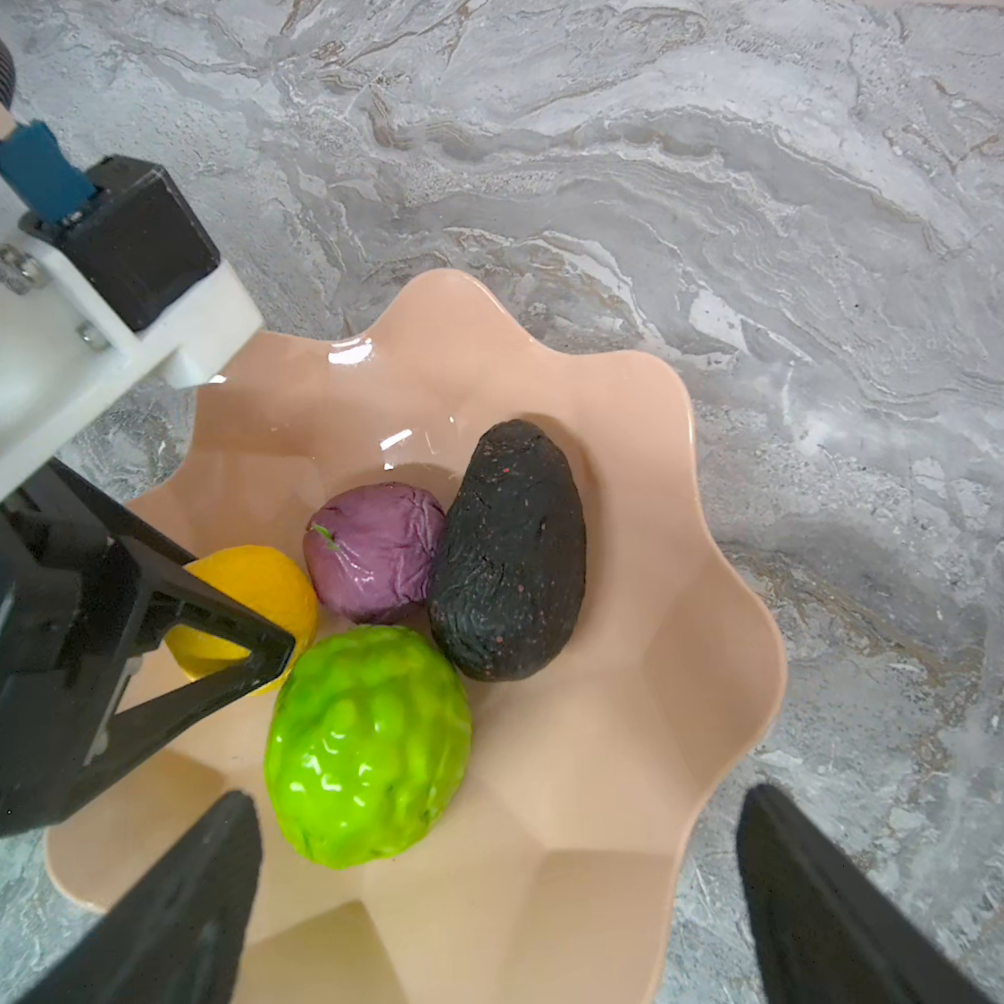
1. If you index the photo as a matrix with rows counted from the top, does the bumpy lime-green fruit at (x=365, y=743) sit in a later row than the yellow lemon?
Yes
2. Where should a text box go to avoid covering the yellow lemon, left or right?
Right
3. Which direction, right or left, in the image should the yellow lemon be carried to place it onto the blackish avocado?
Right
